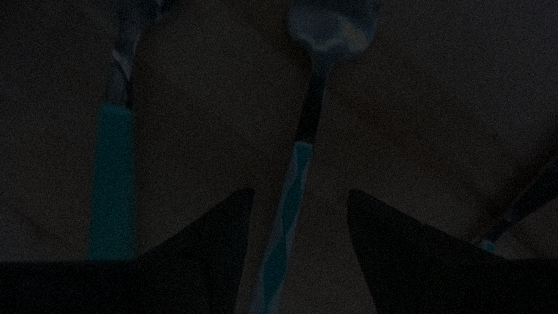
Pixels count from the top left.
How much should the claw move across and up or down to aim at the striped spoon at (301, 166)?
2 mm to the left; 16 mm up.

